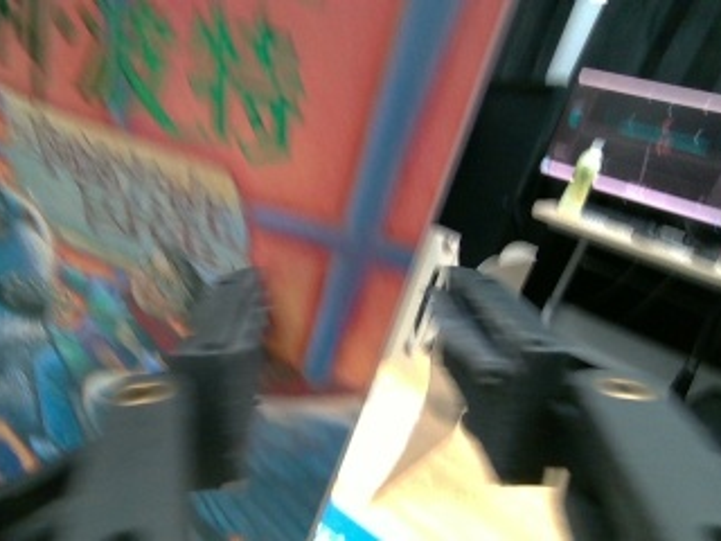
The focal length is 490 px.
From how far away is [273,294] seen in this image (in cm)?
10.6

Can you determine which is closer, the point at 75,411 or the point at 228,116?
the point at 228,116

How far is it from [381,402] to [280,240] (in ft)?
1.20

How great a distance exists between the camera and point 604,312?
6.378 ft

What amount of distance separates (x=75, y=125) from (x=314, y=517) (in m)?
0.11

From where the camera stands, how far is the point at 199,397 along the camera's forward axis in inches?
2.72

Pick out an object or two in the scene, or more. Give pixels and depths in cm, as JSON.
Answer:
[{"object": "cover", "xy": [116, 192], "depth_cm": 11.0}]

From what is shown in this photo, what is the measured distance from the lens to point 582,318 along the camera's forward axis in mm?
1953

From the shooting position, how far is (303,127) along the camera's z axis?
0.10m

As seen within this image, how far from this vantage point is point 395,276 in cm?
9.9

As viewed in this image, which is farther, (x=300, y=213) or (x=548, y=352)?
(x=300, y=213)

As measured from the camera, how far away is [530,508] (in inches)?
14.88

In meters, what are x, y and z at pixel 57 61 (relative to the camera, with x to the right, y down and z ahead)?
(-0.067, -0.047, 0.102)

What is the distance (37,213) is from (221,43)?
0.227 feet

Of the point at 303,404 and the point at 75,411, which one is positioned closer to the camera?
the point at 303,404

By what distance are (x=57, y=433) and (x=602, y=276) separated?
2051mm

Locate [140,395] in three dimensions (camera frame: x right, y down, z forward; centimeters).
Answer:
(-2.9, 1.7, 6.3)

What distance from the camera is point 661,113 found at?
5.864ft
